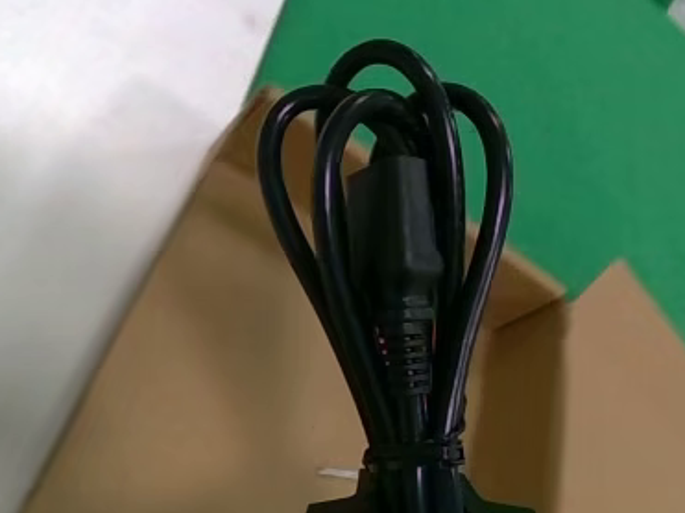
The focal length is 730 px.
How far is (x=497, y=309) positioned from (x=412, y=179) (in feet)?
0.780

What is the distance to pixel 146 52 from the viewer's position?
331mm

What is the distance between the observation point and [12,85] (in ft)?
0.943

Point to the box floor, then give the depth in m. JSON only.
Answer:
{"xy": [209, 425], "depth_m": 0.280}

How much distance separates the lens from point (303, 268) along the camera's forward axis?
14.8cm

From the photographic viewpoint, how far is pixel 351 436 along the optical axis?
31.4 centimetres

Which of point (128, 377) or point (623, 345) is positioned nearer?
point (128, 377)

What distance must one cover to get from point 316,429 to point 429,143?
0.605 feet

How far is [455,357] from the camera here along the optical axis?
137 millimetres

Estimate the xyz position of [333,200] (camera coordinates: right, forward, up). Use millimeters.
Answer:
(-2, 141, 11)

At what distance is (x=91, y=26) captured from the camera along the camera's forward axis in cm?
31.9

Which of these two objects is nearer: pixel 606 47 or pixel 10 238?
pixel 10 238

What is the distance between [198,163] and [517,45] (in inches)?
11.48

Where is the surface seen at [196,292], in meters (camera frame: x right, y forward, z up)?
(-0.059, 0.298, -0.014)

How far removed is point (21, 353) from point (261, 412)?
0.304ft

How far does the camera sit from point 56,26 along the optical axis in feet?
1.014

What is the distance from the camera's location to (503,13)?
20.39 inches

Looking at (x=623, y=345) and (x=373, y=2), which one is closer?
(x=623, y=345)
